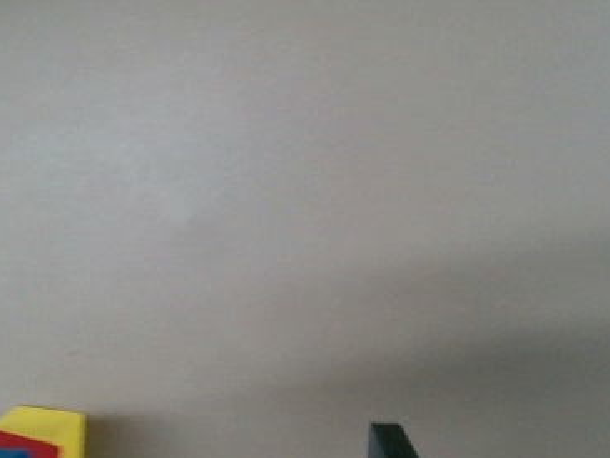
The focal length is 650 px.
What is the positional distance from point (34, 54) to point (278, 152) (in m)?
0.18

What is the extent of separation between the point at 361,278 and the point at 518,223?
0.10 meters

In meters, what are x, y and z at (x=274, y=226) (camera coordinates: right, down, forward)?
(-0.020, -0.002, 0.423)

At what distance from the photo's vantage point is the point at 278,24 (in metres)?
0.42

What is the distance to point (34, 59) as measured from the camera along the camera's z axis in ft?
1.38

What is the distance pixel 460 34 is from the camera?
1.359 feet

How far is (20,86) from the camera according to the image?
0.42 metres

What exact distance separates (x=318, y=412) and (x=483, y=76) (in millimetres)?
238

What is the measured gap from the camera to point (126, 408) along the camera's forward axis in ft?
1.42

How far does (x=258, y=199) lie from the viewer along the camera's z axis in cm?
42.3

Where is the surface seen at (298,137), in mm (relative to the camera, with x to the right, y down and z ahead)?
(-5, -59, 420)

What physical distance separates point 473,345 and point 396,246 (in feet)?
0.25

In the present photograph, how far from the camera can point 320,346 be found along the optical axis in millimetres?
426

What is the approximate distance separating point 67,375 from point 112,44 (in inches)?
8.97

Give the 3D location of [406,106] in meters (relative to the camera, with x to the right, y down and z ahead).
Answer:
(0.064, -0.078, 0.417)

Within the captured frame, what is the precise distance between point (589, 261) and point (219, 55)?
26.5cm

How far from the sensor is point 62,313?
1.409 ft

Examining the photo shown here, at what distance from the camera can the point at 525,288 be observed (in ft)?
1.38
